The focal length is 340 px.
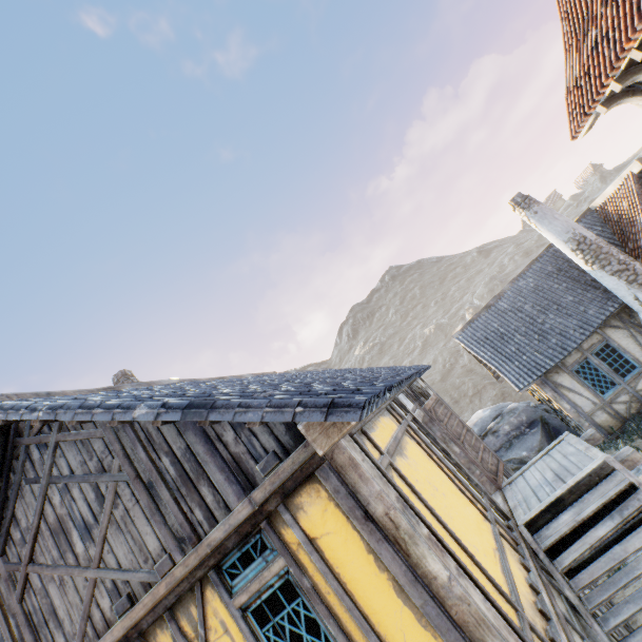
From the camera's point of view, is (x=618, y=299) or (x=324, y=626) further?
(x=618, y=299)

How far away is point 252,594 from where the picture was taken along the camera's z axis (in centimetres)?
327

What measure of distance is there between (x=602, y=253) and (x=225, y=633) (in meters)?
13.8

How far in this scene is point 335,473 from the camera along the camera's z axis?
314cm

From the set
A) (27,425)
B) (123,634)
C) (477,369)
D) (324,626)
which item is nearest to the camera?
(324,626)

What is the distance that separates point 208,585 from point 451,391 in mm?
48134

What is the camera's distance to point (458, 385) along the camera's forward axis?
155 ft

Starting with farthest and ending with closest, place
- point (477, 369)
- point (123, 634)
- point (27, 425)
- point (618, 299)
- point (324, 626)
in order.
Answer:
point (477, 369) → point (618, 299) → point (27, 425) → point (123, 634) → point (324, 626)

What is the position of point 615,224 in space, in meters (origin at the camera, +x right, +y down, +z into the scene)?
(11.10, -3.67, 12.55)

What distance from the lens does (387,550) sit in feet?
9.51

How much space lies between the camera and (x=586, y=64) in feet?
17.9

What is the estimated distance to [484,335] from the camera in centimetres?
1429

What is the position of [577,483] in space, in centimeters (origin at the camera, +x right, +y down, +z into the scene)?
(397, 251, 520)

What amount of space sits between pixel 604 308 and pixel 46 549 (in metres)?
15.4

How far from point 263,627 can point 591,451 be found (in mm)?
5614

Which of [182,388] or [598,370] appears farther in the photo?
[598,370]

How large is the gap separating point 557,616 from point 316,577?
112 inches

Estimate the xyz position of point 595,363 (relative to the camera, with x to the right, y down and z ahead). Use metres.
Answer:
(9.61, 1.46, 11.73)

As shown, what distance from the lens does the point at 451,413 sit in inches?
328

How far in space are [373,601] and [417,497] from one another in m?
1.00

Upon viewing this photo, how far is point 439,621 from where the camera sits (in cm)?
272

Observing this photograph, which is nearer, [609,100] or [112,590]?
[112,590]

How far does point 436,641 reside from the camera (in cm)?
274
